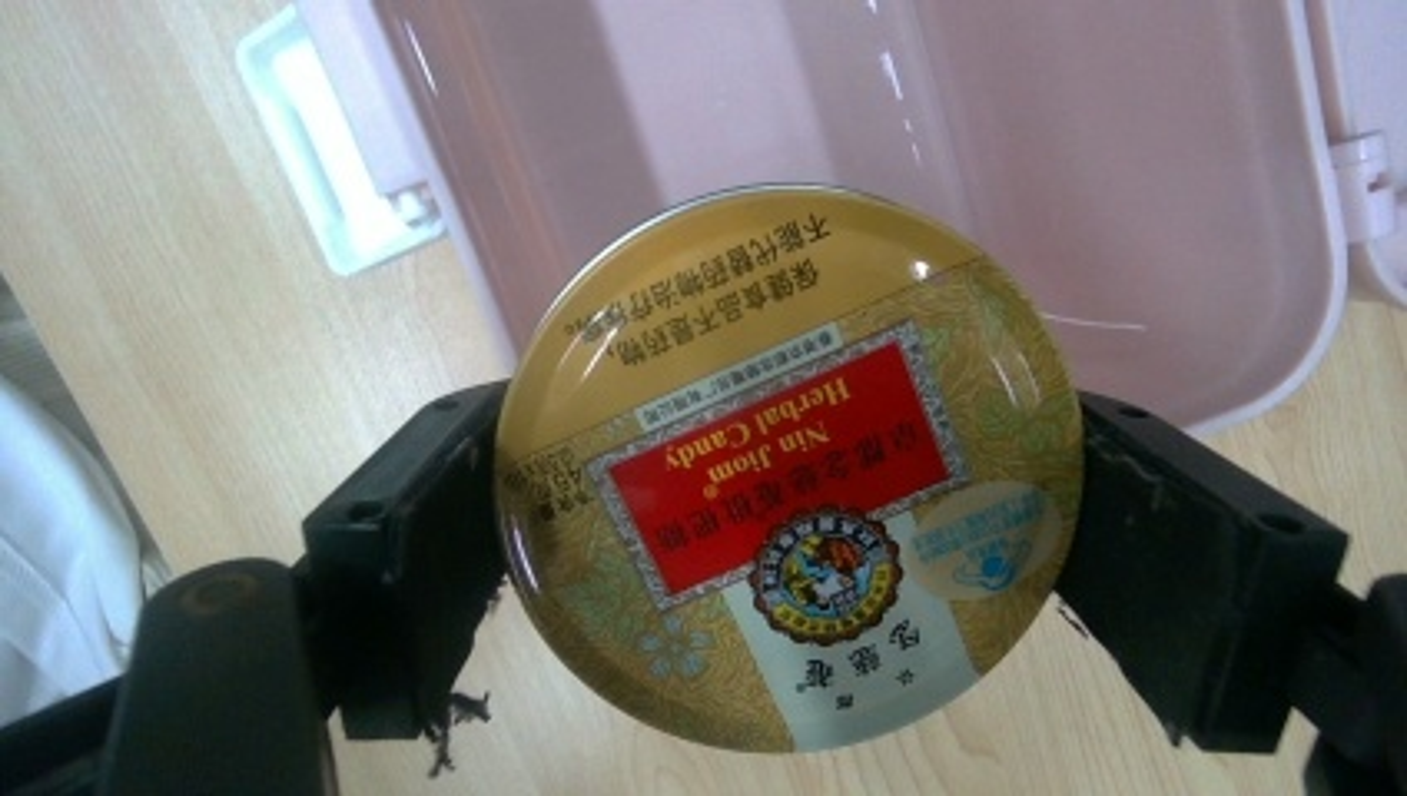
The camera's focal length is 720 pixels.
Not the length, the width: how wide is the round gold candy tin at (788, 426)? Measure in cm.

Approximately 6.7 cm

